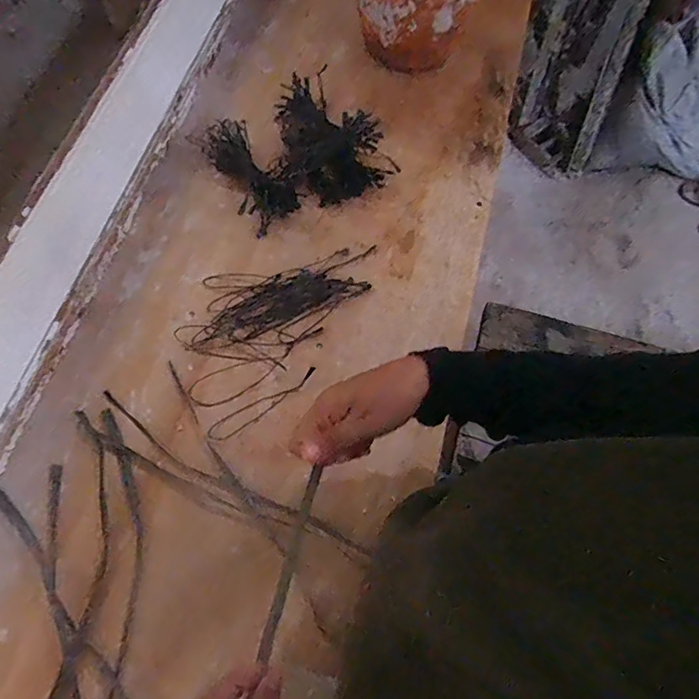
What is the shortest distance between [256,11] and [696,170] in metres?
1.493

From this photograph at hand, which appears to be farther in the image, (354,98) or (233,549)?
(354,98)

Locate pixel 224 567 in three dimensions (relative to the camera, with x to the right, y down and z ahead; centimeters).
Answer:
(-12.8, 22.3, 50.9)

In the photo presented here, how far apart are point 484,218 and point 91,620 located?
2.187 feet

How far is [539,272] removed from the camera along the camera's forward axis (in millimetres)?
1541

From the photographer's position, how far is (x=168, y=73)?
70.1 centimetres

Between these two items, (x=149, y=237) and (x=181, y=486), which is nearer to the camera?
(x=181, y=486)

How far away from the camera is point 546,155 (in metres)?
1.703

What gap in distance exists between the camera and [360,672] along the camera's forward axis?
16.20 inches

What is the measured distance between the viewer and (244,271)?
2.121ft

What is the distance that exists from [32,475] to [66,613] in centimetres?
15.0

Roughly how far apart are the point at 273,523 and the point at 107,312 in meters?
0.329

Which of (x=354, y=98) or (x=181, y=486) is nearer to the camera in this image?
(x=181, y=486)

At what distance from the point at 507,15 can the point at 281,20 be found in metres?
0.505

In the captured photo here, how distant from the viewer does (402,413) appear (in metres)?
0.365

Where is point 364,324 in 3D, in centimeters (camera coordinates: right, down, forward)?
(1.9, -3.1, 63.1)

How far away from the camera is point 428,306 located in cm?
64.6

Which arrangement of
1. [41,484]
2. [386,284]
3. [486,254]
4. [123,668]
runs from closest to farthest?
[123,668] < [41,484] < [386,284] < [486,254]

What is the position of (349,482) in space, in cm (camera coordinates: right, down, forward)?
(0.0, 14.8, 55.5)

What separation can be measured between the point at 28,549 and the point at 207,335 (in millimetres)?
282

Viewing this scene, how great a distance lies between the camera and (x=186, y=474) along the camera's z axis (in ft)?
1.790

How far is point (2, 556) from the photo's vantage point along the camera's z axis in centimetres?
50.9

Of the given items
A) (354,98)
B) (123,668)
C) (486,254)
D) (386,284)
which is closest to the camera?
(123,668)
